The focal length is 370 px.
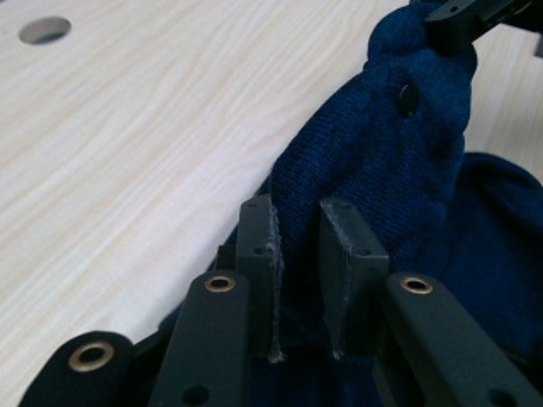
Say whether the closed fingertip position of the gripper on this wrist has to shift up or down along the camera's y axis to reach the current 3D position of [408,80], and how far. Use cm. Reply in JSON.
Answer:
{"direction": "up", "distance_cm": 5.0}

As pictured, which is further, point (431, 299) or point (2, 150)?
point (2, 150)

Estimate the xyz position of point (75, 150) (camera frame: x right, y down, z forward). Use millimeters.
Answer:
(-147, -40, 272)

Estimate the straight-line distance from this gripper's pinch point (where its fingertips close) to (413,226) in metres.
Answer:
0.038

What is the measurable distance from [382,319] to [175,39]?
0.351 m

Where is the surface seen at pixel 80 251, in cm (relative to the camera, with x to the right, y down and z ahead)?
(-11.9, 3.0, 22.6)

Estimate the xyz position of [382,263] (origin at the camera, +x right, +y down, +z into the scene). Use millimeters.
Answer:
(22, 12, 73)

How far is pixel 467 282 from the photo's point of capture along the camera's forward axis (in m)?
0.214

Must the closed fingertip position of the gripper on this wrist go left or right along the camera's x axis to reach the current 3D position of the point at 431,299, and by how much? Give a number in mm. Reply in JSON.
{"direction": "right", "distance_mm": 22}

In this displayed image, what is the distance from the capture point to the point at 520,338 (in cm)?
19.3

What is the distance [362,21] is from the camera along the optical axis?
374mm

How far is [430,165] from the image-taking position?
12.8 centimetres

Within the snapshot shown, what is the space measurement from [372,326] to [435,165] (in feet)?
0.247

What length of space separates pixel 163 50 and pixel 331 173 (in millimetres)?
300

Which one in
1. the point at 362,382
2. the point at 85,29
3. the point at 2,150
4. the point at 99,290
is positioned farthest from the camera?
the point at 85,29

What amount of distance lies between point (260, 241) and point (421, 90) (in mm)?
93

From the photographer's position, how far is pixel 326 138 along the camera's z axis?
0.099 m

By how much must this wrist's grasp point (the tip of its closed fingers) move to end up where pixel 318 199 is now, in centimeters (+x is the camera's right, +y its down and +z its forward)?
(0.6, -0.9, -1.2)

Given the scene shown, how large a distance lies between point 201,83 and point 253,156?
0.095m

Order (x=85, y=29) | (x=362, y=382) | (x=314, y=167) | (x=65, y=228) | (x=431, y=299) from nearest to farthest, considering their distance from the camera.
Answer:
(x=431, y=299) < (x=314, y=167) < (x=362, y=382) < (x=65, y=228) < (x=85, y=29)

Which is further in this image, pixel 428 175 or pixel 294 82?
pixel 294 82

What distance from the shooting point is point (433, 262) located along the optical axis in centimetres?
22.0

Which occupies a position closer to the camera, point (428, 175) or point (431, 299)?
point (431, 299)

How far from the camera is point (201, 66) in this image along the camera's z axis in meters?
0.329

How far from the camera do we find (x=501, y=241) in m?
0.229

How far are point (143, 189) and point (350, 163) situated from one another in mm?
183

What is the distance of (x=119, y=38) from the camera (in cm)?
35.2
